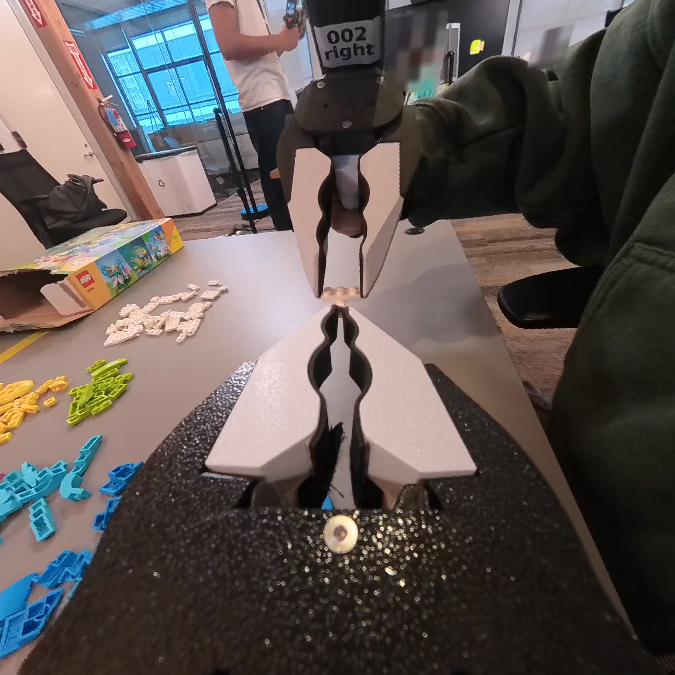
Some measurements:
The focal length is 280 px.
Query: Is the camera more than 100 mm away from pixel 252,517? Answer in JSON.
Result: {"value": false}
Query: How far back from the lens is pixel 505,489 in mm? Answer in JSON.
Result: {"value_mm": 60}
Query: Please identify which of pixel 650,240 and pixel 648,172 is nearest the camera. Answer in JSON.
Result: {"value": "pixel 650,240"}
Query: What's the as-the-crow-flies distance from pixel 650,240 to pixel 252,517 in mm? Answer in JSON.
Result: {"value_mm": 239}
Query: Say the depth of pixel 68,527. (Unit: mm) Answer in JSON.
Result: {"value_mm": 183}
